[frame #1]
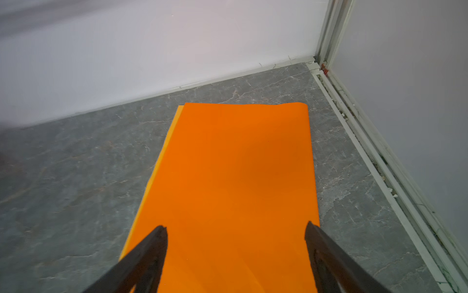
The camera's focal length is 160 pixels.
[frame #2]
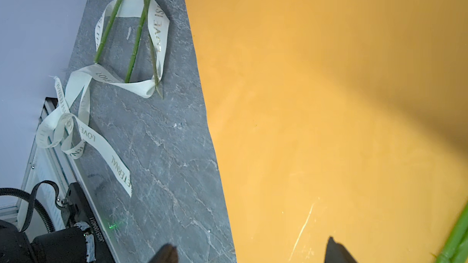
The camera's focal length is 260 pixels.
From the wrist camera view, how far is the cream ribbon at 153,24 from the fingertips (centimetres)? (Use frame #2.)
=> 29.2 cm.
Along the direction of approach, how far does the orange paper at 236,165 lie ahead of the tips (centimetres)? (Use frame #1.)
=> 17.2 cm.
